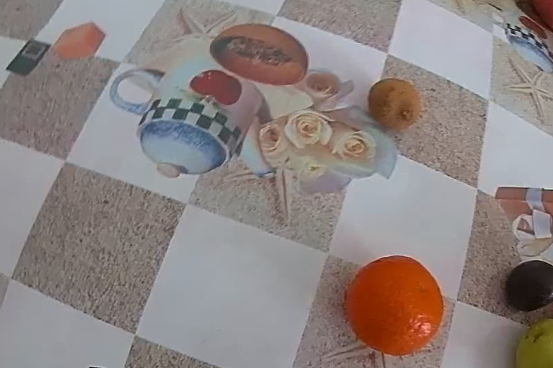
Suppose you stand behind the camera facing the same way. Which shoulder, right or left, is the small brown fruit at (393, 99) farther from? left
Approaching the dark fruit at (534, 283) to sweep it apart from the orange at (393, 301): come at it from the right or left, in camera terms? left
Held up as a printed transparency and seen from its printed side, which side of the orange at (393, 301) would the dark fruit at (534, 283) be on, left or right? right
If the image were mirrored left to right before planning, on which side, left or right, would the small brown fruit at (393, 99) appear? left
